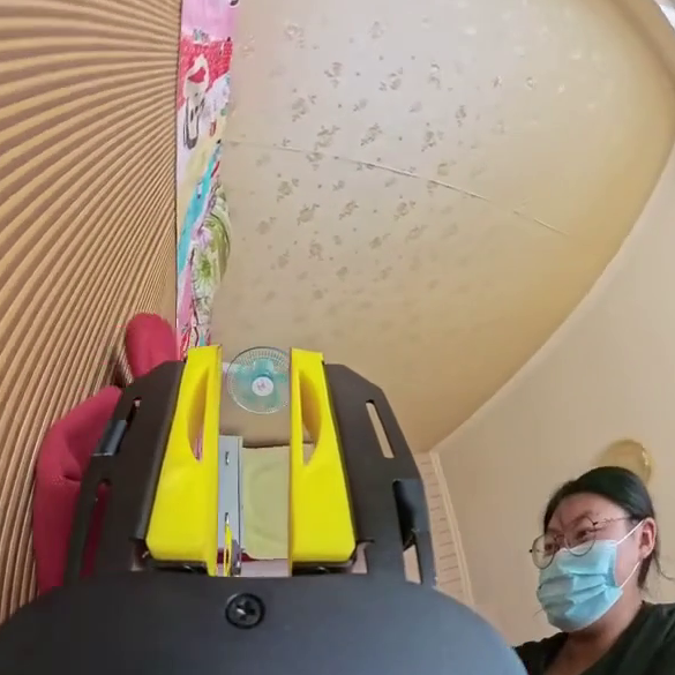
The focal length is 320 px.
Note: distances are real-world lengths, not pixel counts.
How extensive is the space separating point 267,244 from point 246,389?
0.744 metres

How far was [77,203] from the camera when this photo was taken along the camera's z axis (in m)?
0.178

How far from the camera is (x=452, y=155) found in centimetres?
132.3

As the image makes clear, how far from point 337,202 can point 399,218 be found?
12.25 inches

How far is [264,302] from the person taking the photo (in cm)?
164.9

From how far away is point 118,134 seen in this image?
227mm

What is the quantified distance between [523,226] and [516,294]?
18.76 inches

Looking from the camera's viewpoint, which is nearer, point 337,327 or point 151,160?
point 151,160

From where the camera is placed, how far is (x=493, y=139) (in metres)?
1.288

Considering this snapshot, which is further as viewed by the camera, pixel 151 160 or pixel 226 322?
pixel 226 322

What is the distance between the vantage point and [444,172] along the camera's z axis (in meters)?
1.374

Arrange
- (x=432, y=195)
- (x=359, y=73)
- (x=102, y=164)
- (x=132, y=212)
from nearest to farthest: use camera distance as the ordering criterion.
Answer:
(x=102, y=164) → (x=132, y=212) → (x=359, y=73) → (x=432, y=195)

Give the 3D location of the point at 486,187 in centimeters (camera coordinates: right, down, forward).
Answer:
(75.2, -71.9, 145.0)

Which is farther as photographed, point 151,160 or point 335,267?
point 335,267

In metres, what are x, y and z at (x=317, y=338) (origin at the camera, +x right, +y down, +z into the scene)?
(-0.111, 0.005, 1.882)

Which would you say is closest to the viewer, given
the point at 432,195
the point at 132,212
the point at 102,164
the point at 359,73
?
the point at 102,164

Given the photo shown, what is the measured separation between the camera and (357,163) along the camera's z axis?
1283 millimetres

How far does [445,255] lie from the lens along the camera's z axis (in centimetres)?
167.9

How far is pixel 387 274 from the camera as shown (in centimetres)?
168.5

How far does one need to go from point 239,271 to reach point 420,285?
3.170 ft

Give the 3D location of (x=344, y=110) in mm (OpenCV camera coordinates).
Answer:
(71, -891, 1124)

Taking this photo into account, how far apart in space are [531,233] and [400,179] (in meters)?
0.879

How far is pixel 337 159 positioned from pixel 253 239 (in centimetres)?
51.1
